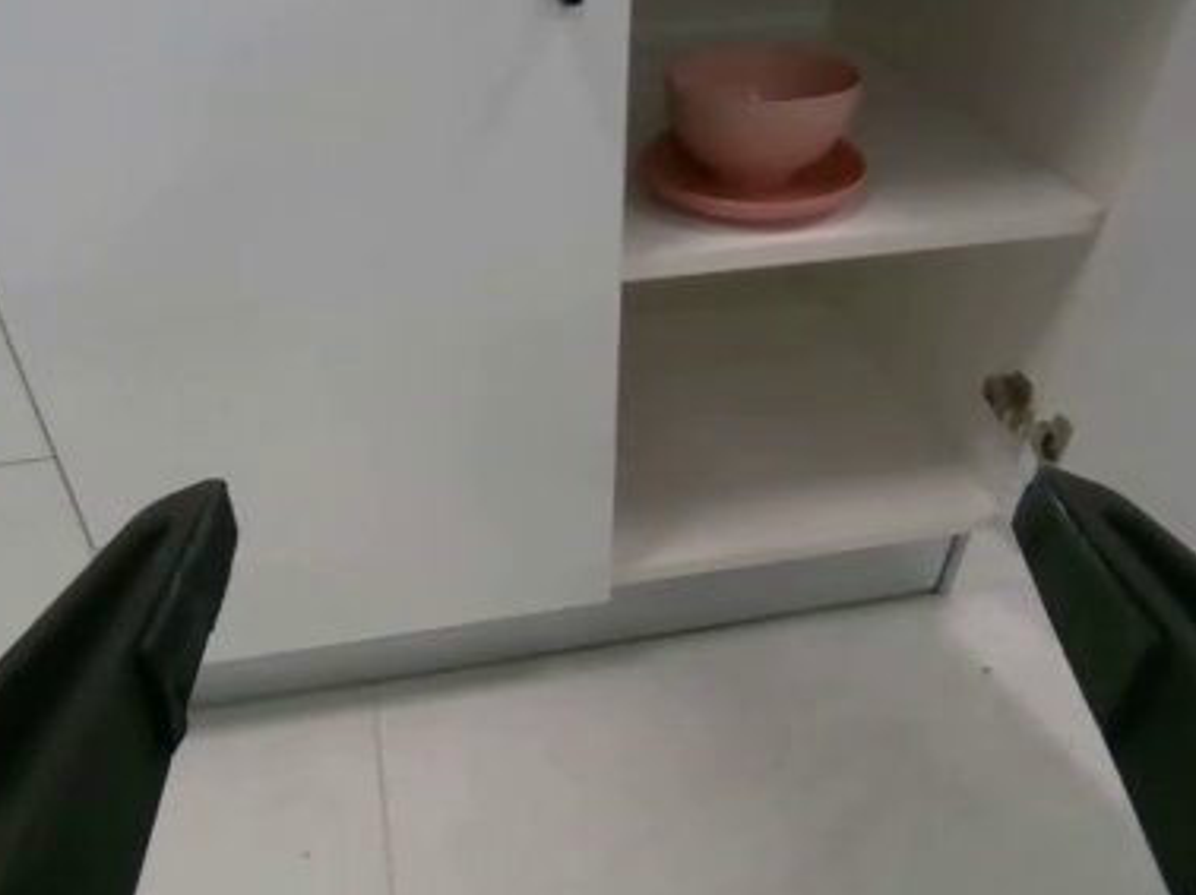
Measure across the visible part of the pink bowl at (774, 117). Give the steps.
Physical span: about 12.5 cm
Opposite edges: (672, 117), (849, 117)
Span in the image = 849 - 672 = 177 px
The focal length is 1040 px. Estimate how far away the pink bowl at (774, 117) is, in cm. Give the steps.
Distance from the camera = focal length * physical span / span in the image = 1040 * 12.5 / 177 = 73.4 cm
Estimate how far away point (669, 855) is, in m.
0.822
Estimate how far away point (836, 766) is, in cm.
87.9
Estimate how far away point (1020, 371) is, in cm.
87.1
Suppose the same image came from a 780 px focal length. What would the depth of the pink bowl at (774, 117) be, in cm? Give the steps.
Distance from the camera = focal length * physical span / span in the image = 780 * 12.5 / 177 = 55.1 cm
